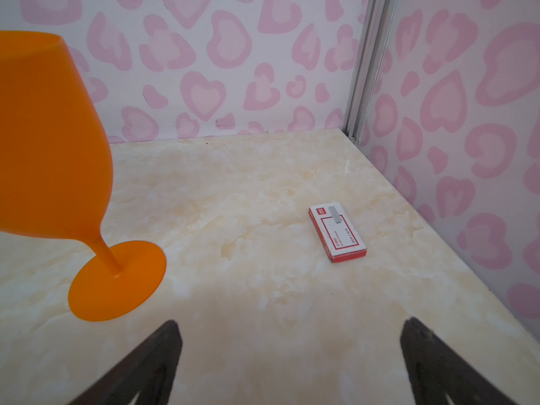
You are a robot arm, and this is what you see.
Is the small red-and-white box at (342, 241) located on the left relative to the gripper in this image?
no
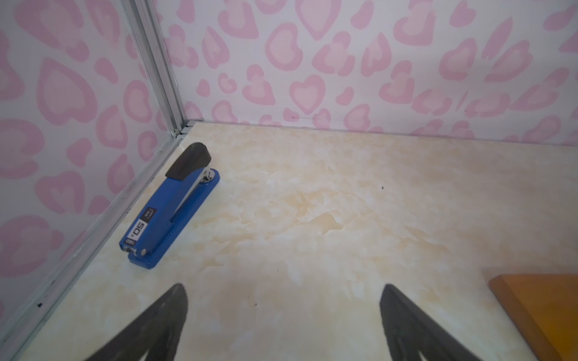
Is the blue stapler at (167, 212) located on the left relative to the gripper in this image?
yes
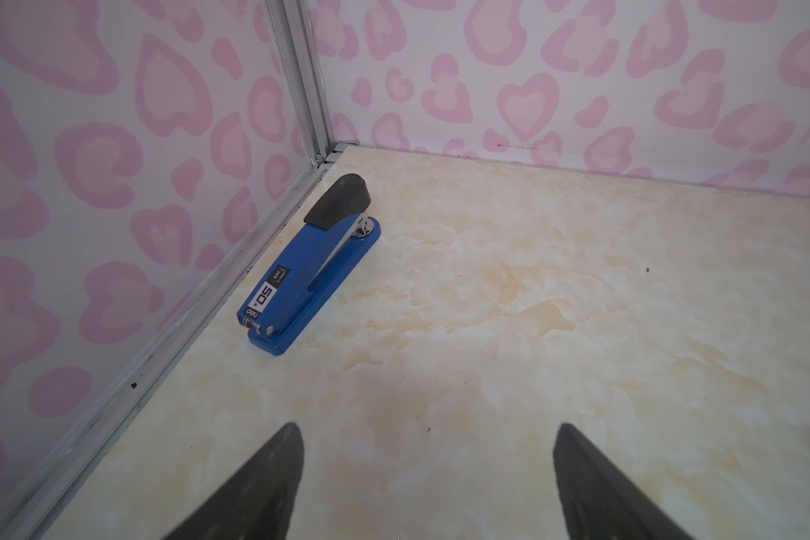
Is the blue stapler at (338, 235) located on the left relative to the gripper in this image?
yes
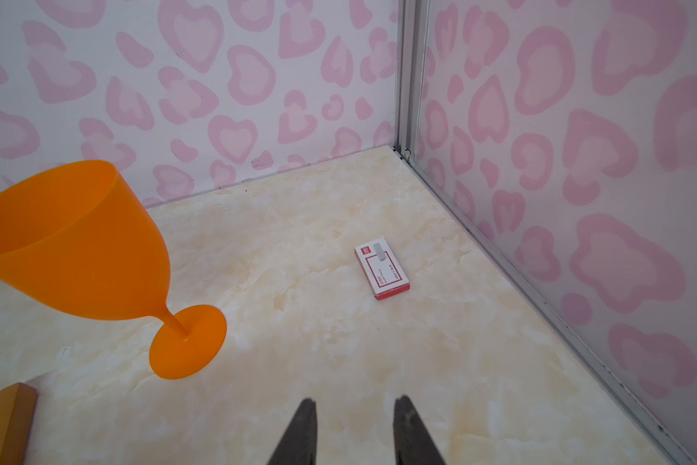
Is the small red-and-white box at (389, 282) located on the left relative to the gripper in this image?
no
